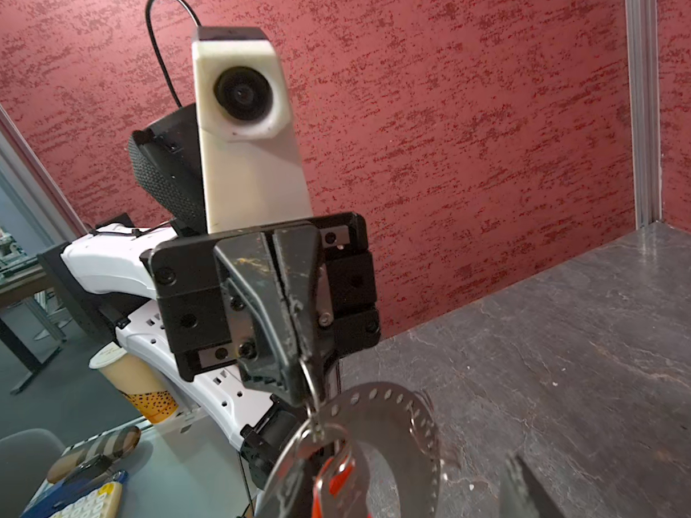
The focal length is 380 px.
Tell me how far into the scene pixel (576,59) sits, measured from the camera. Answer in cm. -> 64.1 centimeters
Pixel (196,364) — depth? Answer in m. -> 0.203 meters
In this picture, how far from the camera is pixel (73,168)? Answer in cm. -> 67.0 centimeters
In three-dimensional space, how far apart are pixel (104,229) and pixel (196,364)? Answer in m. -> 0.392 meters
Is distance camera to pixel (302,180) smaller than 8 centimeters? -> nope
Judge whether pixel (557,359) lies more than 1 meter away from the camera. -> nope
